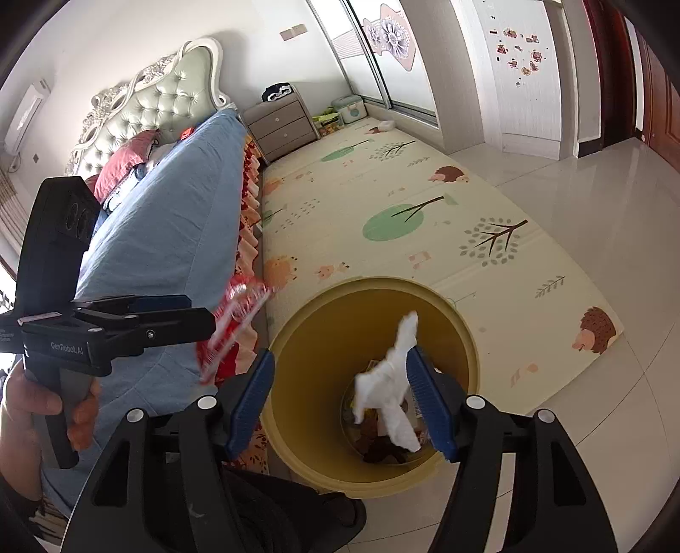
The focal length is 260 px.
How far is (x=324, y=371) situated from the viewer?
1.532 feet

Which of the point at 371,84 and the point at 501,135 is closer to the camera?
the point at 501,135

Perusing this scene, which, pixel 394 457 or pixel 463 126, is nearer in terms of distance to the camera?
pixel 394 457

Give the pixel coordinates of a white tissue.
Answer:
(390,383)

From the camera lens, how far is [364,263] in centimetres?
77.0

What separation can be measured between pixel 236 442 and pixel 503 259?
71.7 centimetres

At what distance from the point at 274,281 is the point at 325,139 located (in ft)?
4.046

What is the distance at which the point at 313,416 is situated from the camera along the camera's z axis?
414 millimetres

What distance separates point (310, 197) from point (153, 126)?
1577mm

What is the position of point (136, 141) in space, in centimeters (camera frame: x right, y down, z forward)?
(-140.2, -100.5, 118.5)

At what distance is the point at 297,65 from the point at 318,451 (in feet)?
7.467

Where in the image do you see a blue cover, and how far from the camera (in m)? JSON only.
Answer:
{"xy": [169, 238], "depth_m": 0.448}

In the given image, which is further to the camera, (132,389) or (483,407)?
(132,389)

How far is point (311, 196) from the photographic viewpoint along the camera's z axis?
1128 millimetres

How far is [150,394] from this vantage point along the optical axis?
24.3 centimetres

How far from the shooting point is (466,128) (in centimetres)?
91.0

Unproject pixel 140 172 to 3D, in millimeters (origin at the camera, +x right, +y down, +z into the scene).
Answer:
(-1318, -752, 1239)

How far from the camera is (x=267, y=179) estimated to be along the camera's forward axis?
4.899 feet

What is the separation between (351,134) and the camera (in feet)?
4.855
